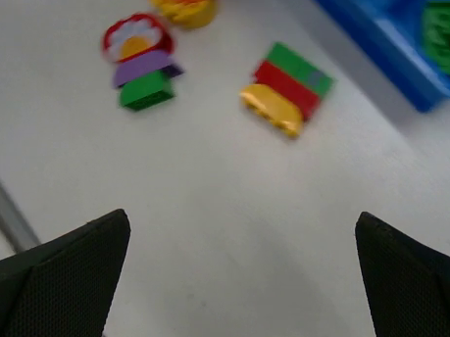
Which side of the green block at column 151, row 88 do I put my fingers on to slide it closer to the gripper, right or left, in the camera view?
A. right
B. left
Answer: B
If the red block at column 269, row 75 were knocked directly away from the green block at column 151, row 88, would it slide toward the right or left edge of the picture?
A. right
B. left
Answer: A
